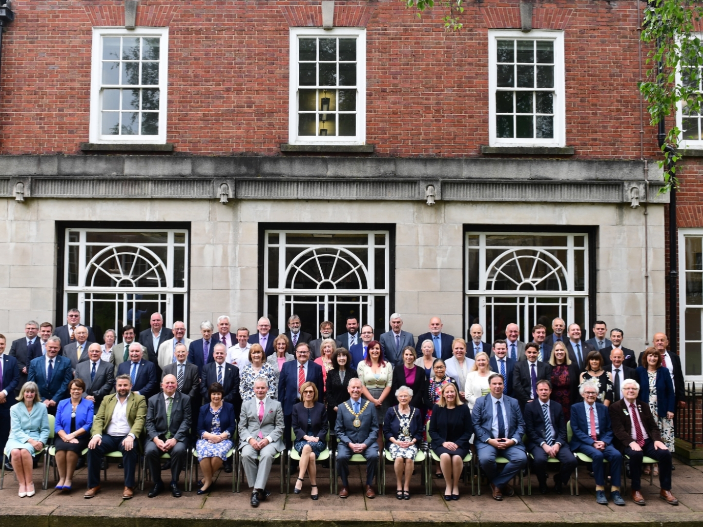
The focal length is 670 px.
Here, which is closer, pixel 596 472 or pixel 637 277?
pixel 596 472

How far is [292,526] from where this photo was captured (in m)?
7.25

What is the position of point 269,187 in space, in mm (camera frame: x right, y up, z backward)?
(-1311, 1222, -10739)

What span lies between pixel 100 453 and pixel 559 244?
7705mm

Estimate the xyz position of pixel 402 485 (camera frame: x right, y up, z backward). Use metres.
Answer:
(0.61, -2.69, -8.19)

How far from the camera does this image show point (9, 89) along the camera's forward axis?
430 inches

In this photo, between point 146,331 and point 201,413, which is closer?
point 201,413

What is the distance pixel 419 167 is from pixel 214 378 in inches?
185

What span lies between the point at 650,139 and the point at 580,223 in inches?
73.6

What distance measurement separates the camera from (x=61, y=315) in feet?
35.7

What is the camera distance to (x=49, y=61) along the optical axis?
35.9 ft

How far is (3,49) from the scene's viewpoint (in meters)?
10.9

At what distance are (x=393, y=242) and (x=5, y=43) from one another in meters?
7.22

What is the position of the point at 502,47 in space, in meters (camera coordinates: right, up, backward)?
(2.52, 3.63, -11.39)

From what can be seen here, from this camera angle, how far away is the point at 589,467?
9114 millimetres

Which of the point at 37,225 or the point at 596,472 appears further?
the point at 37,225

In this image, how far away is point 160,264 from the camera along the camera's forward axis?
36.1ft

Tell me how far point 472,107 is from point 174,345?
609cm

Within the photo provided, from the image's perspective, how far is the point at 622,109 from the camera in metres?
11.3

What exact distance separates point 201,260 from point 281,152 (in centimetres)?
219

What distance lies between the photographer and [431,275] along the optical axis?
35.6ft
